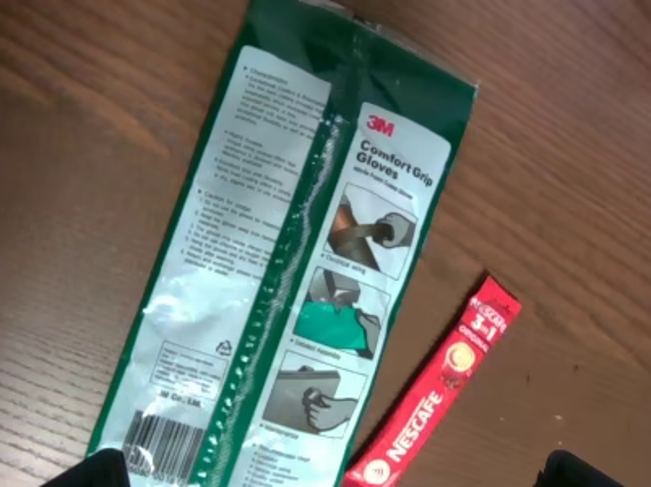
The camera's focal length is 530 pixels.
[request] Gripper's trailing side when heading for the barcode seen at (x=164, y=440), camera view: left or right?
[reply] right
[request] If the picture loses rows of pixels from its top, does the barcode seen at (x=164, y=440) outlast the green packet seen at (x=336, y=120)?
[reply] yes
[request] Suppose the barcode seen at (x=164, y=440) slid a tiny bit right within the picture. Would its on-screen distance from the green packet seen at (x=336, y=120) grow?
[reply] no
